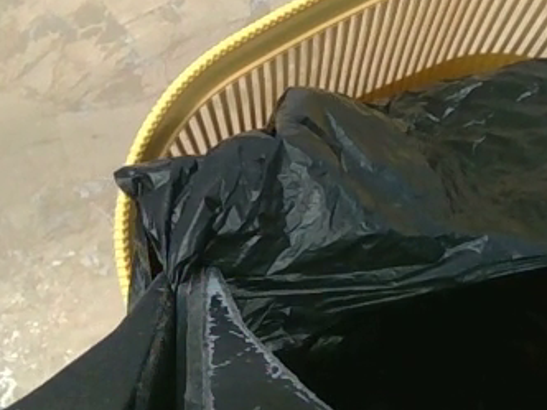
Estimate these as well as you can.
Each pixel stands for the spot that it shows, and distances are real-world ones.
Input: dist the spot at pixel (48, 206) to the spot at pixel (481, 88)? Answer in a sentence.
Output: As the crow flies, the spot at pixel (48, 206) to the spot at pixel (481, 88) is 36.4 centimeters.
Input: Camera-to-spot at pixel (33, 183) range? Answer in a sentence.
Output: The scene depth at the spot at pixel (33, 183) is 53.7 centimeters.
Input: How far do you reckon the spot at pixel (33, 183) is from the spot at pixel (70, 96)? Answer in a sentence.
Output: Measured point to point, the spot at pixel (33, 183) and the spot at pixel (70, 96) are 7.7 centimeters apart.
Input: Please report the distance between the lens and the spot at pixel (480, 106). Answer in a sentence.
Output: The range from the camera to the spot at pixel (480, 106) is 26.2 centimeters.
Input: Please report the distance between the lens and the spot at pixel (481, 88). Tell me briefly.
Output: The depth of the spot at pixel (481, 88) is 27.3 centimeters.
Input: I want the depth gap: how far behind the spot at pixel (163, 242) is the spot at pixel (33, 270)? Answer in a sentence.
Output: Relative to the camera, the spot at pixel (33, 270) is deeper than the spot at pixel (163, 242) by 36.3 centimeters.
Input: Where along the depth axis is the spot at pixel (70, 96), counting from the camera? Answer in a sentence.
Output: The estimated depth of the spot at pixel (70, 96) from the camera is 55.6 centimeters.
